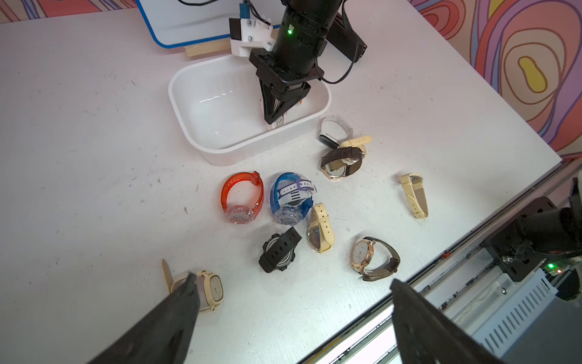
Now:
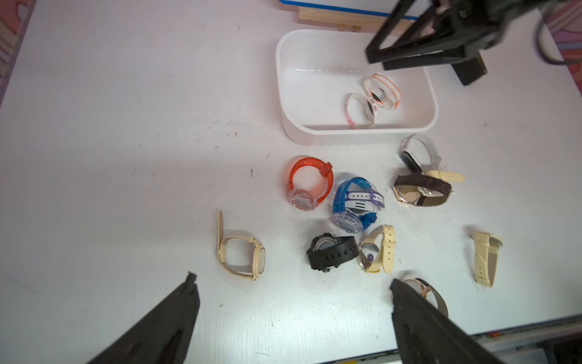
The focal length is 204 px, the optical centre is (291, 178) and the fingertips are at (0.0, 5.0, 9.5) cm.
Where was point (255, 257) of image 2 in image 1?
[206, 288]
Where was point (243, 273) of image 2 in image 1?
[203, 309]
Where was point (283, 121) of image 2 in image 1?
[199, 151]
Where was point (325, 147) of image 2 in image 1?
[250, 158]
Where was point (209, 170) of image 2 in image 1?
[140, 226]
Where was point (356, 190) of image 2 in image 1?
[284, 185]
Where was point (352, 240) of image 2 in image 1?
[290, 230]
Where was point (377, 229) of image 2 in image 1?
[313, 211]
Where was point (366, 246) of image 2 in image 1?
[313, 230]
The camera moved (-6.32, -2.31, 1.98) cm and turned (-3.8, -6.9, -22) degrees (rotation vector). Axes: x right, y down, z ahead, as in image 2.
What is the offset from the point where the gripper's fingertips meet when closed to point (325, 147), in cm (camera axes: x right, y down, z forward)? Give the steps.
Same point in image 1: (250, 158)
Lens distortion: small
Corrected for the turn = (250, 158) rotated by (3.8, 6.9, 22) degrees = (287, 136)
Shift in x = 287 - 325 = -38 px
Pixels from centre = 287 - 291 = -4 px
Depth = (focal length * move right - pixels from centre * move ahead) / shift = (204 * (-6.32) - (-4) * 1.98) / (-38) = (-1289.28 - (-7.92)) / (-38) = -1281.36 / (-38) = 33.7 cm
Right of the camera ≈ 5.6 cm
Down from the camera ≈ -4.9 cm
From the fingertips = (right, down, depth) - fingertips = (5.6, -4.9, 33.7) - (0.0, 5.0, 9.5) = (5.6, -9.9, 24.2) cm
Would closing now pinch that exact spot? no
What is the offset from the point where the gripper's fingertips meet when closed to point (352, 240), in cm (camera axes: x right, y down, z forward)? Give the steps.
Same point in image 1: (290, 230)
Lens distortion: small
Corrected for the turn = (290, 230) rotated by (3.8, 6.9, 22) degrees = (297, 217)
Shift in x = 297 - 352 = -55 px
Pixels from centre = 297 - 291 = 6 px
Depth = (focal length * move right - pixels from centre * move ahead) / shift = (204 * (-6.32) - 6 * 1.98) / (-55) = (-1289.28 - 11.88) / (-55) = -1301.16 / (-55) = 23.7 cm
Right of the camera ≈ 7.0 cm
Down from the camera ≈ 6.7 cm
From the fingertips = (right, down, depth) - fingertips = (7.0, 6.7, 23.7) - (0.0, 5.0, 9.5) = (7.0, 1.7, 14.2) cm
Would closing now pinch that exact spot? no
